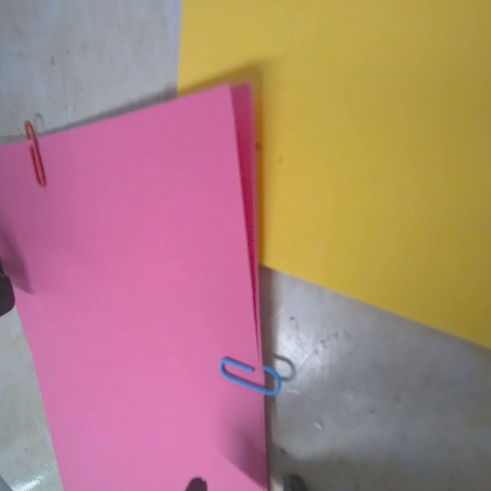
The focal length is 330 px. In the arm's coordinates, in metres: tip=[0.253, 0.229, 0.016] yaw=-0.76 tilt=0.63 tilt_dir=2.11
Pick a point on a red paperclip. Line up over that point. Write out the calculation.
Red paperclip: pixel (28, 126)
Going straight down, the gripper lands at: (262, 470)
Error right in the image ≈ -0.099 m
Error up in the image ≈ 0.094 m
Image right, in the arm's axes = (cos(yaw), sin(yaw)) = (cos(-0.76), sin(-0.76)) = (0.725, -0.689)
Image up, in the arm's axes = (-sin(yaw), cos(yaw)) = (0.689, 0.725)
Move = error right × image right + error up × image up = -0.099 × (0.725, -0.689) + 0.094 × (0.689, 0.725) = (-0.007, 0.136) m
New position = tip + move = (0.253, 0.229) + (-0.007, 0.136) = (0.246, 0.365) m
Distance to move = √((-0.007)² + 0.136²) = 0.136 m
Lined up to begin with (within 0.02 m)? 0.136 ≥ 0.02, so no
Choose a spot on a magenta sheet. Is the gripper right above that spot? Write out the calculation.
Magenta sheet: pixel (126, 247)
Going straight down, the gripper lands at: (262, 470)
Error right in the image ≈ -0.052 m
Error up in the image ≈ 0.058 m
Image right, in the arm's axes = (cos(yaw), sin(yaw)) = (cos(-0.76), sin(-0.76)) = (0.725, -0.689)
Image up, in the arm's axes = (-sin(yaw), cos(yaw)) = (0.689, 0.725)
Move = error right × image right + error up × image up = -0.052 × (0.725, -0.689) + 0.058 × (0.689, 0.725) = (0.002, 0.078) m
New position = tip + move = (0.253, 0.229) + (0.002, 0.078) = (0.255, 0.307) m
Distance to move = √(0.002² + 0.078²) = 0.078 m
Lined up (within 0.02 m)? 0.078 ≥ 0.02, so no
